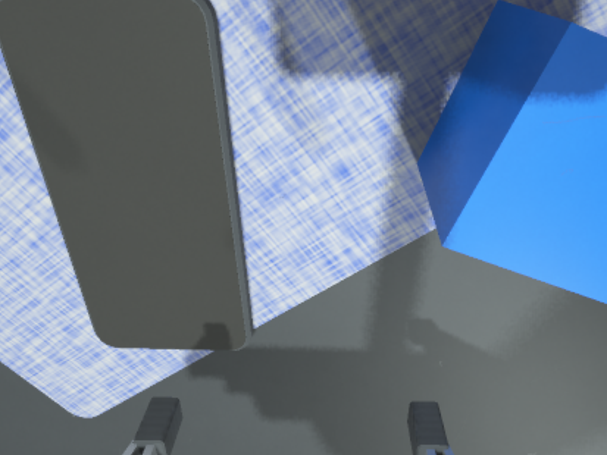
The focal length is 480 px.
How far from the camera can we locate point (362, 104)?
160 millimetres

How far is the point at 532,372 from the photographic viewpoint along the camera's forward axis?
0.701 ft

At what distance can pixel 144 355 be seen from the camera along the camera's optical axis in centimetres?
22.6

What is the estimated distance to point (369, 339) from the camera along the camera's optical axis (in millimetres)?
212

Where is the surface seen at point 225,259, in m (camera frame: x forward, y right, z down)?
(0.185, -0.029, 0.012)

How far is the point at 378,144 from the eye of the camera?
0.545 ft

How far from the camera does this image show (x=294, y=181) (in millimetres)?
176

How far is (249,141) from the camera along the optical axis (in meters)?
0.17

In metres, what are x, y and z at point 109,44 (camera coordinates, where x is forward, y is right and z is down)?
(0.150, -0.059, -0.055)

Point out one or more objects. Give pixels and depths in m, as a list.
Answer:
- cube (568, 159): 0.106 m
- phone (135, 156): 0.168 m

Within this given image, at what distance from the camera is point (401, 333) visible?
20.9cm

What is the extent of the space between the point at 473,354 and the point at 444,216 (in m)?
0.11

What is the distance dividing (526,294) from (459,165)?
3.69 inches
